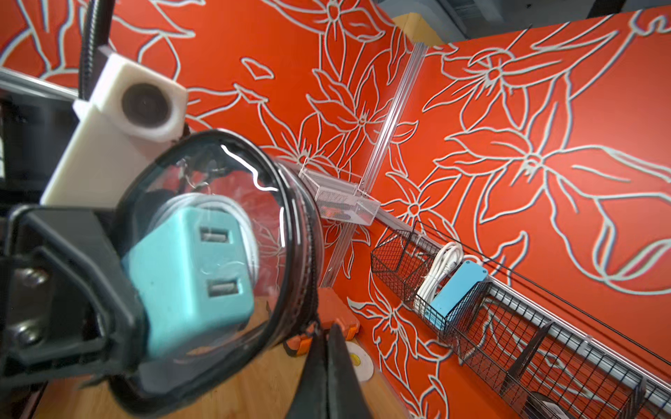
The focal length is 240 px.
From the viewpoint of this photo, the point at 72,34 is 0.429 m away.
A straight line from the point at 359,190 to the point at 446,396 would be 0.602 m long.
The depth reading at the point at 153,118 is 0.125 m.
